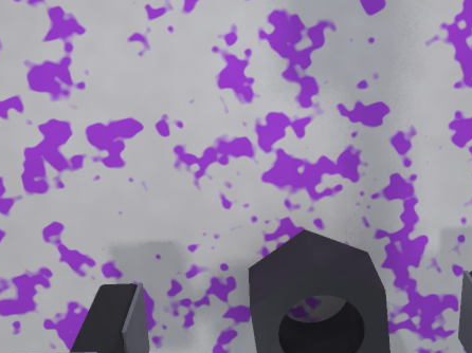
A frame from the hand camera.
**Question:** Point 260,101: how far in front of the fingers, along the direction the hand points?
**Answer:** 3.2 centimetres

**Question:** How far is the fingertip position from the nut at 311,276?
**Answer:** 1.2 centimetres

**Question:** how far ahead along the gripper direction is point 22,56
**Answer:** 3.0 centimetres

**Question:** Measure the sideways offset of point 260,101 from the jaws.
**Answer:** Left: 1.0 centimetres

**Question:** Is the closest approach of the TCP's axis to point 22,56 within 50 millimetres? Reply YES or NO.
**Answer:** NO

